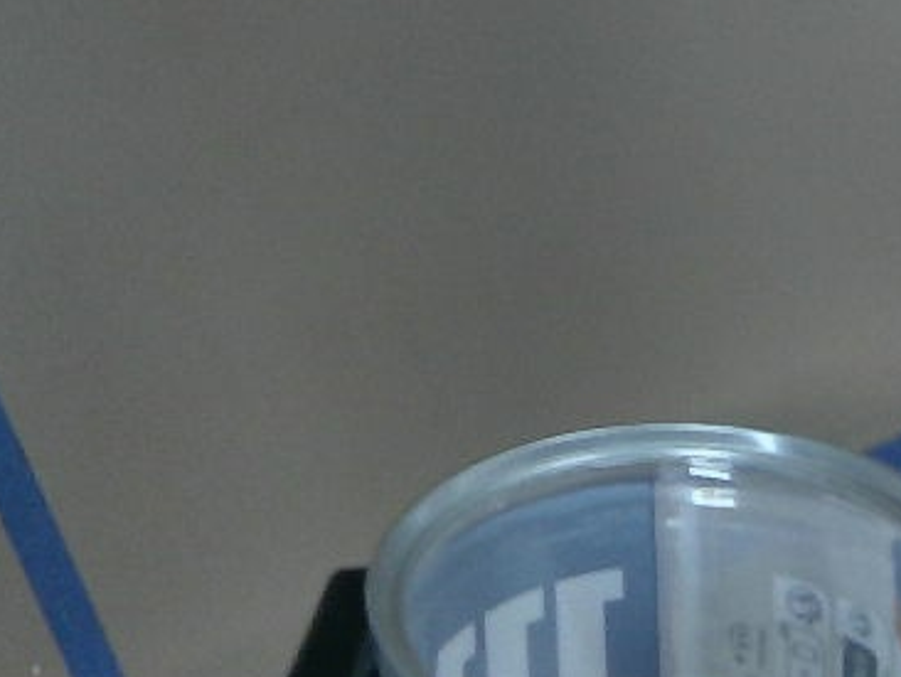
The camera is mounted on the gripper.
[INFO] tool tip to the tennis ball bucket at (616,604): 1.0in
